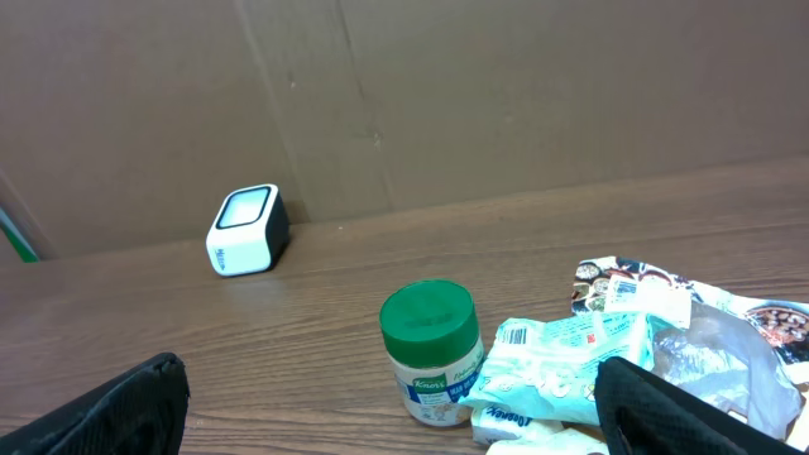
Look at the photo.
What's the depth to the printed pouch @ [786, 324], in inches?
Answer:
10.1 inches
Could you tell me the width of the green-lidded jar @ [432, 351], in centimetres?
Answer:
6.2 centimetres
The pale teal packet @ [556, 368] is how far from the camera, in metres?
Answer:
0.240 metres
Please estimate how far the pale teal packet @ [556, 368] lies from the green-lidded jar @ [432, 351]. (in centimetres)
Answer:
7.3 centimetres
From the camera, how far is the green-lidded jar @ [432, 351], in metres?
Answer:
0.253 metres
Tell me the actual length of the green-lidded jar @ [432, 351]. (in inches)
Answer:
4.0 inches
